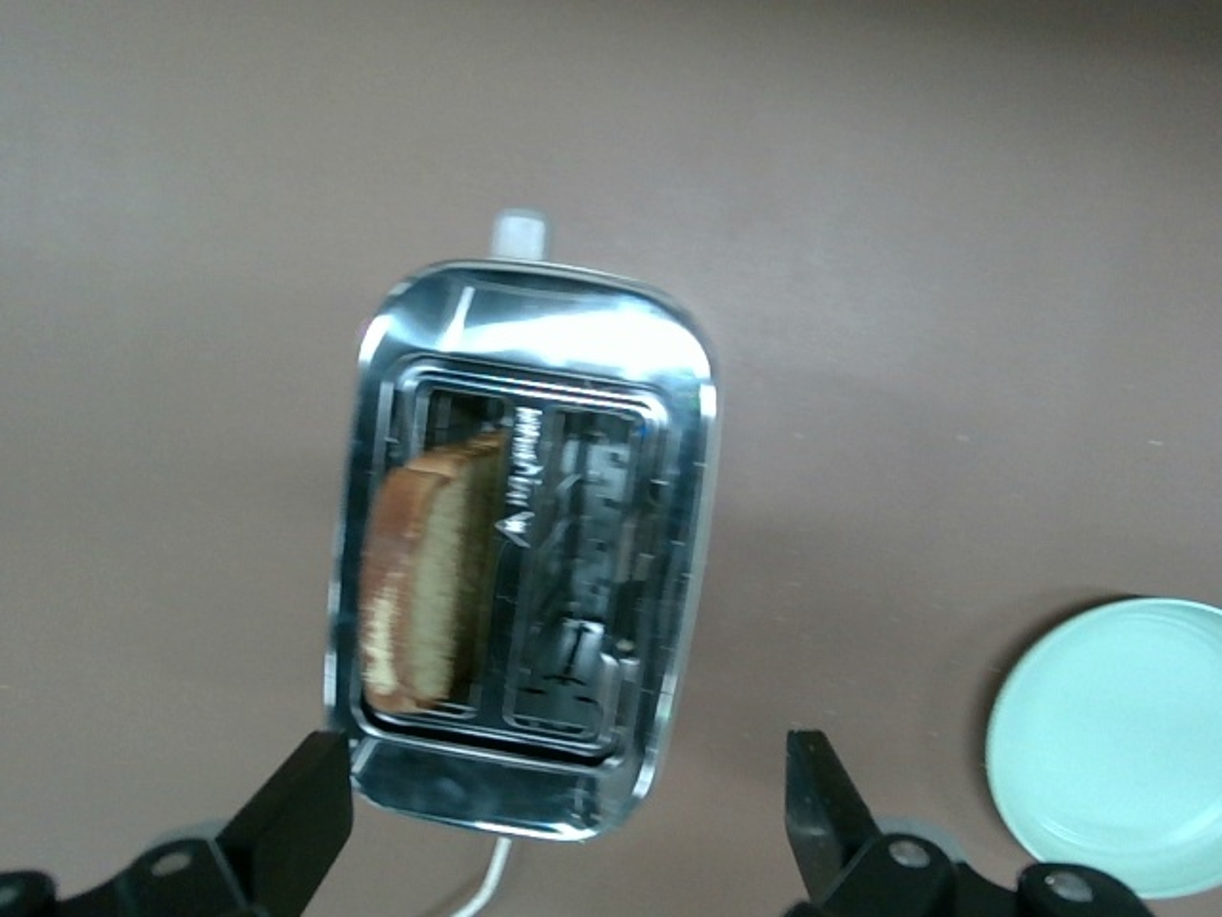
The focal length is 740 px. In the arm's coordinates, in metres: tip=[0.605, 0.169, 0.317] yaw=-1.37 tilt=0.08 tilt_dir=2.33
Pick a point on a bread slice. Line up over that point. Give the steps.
Bread slice: at (426, 562)
Where the gripper would land: (617, 568)
Offset right in the picture ~ -0.070 m
Offset up in the picture ~ 0.011 m
Picture right, in the arm's axes = (cos(yaw), sin(yaw)) = (cos(-1.37), sin(-1.37)) = (0.199, -0.980)
Picture up, in the arm's axes = (-sin(yaw), cos(yaw)) = (0.980, 0.199)
Move = offset right * picture right + offset up * picture up = -0.070 * (0.199, -0.980) + 0.011 * (0.980, 0.199) = (-0.003, 0.071) m
Goal = tip + move = (0.605, 0.169) + (-0.003, 0.071) = (0.602, 0.240) m
Distance to move = sqrt((-0.003)**2 + 0.071**2) = 0.071 m
Lined up before moving (within 0.02 m)? 0.071 >= 0.02, so no
